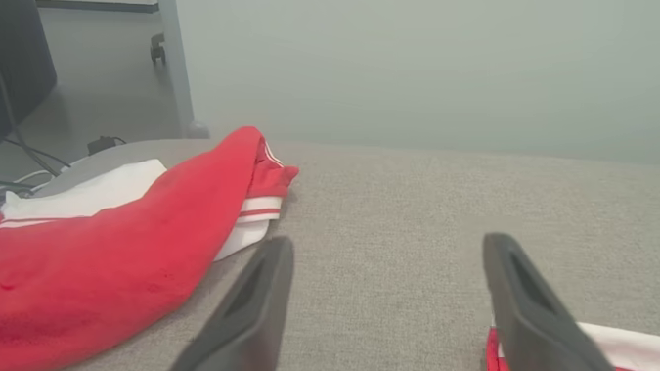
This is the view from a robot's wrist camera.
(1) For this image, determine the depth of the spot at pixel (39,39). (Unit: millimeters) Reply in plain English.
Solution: 1697 millimetres from the camera.
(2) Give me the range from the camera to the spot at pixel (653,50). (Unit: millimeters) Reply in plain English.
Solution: Approximately 707 millimetres.
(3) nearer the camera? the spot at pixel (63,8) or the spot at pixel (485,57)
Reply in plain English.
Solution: The spot at pixel (485,57), it seems.
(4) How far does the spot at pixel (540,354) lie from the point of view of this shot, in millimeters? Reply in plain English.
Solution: Depth: 71 millimetres.
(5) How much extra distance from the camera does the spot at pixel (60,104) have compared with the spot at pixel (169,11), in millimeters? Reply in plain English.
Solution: I'd say 909 millimetres.
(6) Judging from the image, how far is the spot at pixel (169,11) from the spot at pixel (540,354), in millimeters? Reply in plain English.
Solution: That's roughly 845 millimetres.
